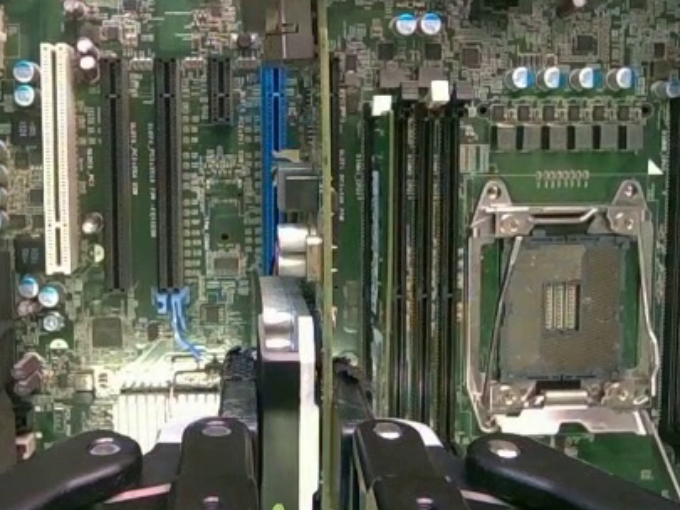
What width must the gripper clear to close on the bare CPU socket at <556, 302> in cm? Round it. Answer: 7
Estimate the distance that separates the bare CPU socket at <556, 302> and the motherboard at <177, 187>. I need it in cm. Round it. Answer: 16
Let me know the depth of the motherboard at <177, 187>. I need it in cm. Round it. Answer: 25
